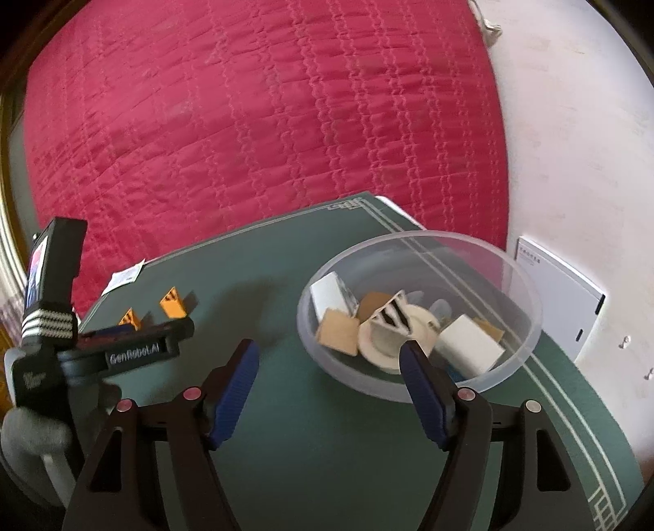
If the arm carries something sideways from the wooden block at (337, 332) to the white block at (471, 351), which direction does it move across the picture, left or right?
Right.
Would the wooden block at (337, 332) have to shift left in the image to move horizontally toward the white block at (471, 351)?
No.
